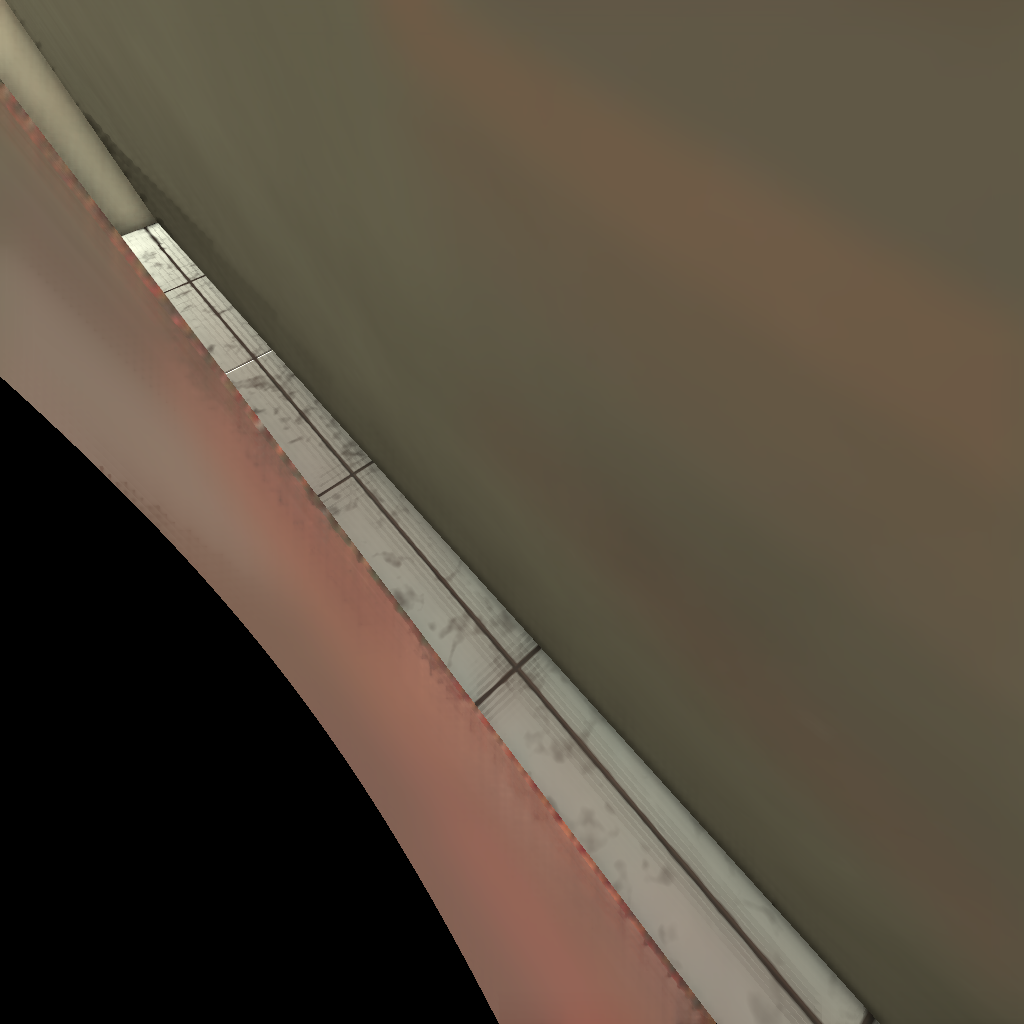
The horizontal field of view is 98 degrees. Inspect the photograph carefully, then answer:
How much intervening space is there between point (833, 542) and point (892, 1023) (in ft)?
1.557

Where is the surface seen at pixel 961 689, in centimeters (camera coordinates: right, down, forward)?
(11.5, 4.5, 11.2)

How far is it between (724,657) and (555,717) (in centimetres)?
34.1

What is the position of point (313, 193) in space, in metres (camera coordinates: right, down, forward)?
(-0.112, -0.180, 0.247)

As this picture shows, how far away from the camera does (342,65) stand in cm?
15.8

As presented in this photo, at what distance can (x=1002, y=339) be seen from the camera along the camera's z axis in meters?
0.069

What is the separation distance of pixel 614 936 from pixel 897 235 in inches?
4.70

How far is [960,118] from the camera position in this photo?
0.059 m

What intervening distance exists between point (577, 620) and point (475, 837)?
0.326m

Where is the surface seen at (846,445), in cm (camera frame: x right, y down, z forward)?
(7.5, -1.5, 9.8)

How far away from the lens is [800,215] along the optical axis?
0.079m

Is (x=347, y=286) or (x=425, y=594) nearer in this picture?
(x=347, y=286)

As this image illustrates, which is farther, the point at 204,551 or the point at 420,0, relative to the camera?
the point at 420,0

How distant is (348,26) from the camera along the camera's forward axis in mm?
143

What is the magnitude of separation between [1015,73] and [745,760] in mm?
284

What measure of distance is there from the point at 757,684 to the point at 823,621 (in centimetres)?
6.7

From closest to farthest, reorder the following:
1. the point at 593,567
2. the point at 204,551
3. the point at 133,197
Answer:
the point at 204,551
the point at 593,567
the point at 133,197

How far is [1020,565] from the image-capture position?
85 mm

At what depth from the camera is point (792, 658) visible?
159mm

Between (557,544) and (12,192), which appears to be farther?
(557,544)

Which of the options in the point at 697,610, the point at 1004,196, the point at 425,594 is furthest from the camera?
the point at 425,594

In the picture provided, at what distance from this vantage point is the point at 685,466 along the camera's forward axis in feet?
0.468

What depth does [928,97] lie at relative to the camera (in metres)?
0.060
